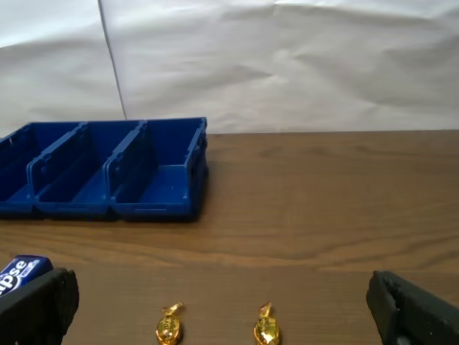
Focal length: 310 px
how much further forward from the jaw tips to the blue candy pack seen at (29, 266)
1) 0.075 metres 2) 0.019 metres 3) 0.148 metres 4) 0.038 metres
3) 0.148 metres
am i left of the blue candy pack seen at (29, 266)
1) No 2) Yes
1) No
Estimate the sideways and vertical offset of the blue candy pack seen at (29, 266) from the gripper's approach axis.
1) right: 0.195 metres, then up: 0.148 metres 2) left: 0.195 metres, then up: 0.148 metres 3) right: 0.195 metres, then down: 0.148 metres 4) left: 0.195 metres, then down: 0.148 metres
4) left: 0.195 metres, then down: 0.148 metres
